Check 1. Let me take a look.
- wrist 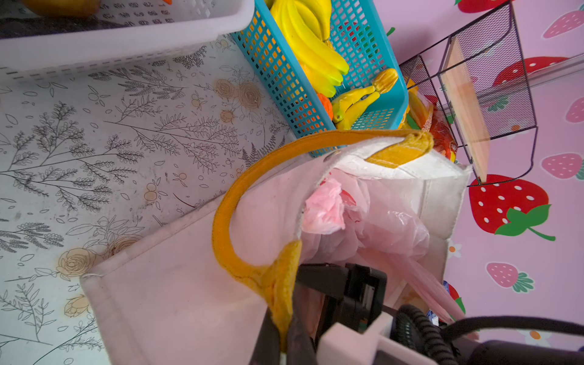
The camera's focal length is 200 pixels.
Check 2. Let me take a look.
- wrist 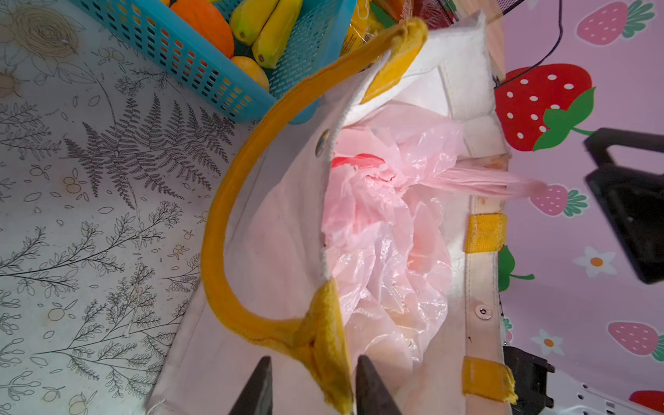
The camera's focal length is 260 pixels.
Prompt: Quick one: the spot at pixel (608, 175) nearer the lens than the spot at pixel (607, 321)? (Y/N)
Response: Y

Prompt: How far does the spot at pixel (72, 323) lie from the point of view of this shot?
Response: 7.6 inches

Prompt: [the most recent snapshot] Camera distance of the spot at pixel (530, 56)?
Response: 24.6 inches

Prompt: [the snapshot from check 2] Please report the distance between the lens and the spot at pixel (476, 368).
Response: 8.9 inches

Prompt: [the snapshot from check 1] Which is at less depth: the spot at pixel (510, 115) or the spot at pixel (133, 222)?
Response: the spot at pixel (133, 222)

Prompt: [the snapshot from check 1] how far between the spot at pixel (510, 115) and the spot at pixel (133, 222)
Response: 40.0 inches

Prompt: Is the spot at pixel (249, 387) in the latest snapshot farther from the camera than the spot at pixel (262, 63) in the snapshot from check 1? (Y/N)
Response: N

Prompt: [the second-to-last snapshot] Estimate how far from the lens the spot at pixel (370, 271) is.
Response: 5.9 inches

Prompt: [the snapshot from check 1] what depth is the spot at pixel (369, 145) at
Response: 5.1 inches

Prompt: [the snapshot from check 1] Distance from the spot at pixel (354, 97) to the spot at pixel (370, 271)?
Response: 14.6 inches

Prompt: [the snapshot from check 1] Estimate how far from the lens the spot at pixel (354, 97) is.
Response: 16.7 inches

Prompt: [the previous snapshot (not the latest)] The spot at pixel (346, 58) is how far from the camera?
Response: 16.8 inches

